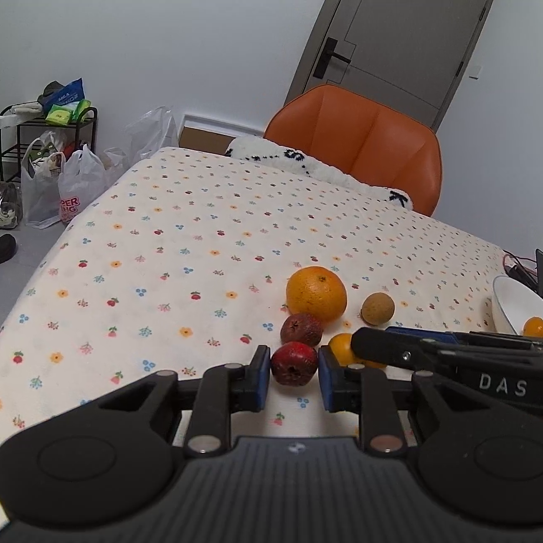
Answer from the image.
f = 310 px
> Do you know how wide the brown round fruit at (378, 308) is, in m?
0.028
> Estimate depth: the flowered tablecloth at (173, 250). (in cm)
23.1
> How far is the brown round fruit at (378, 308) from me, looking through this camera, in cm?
23.4
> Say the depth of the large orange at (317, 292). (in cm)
20.2
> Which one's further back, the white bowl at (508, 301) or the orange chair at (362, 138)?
orange chair
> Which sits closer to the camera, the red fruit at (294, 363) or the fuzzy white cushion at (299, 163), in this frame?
red fruit
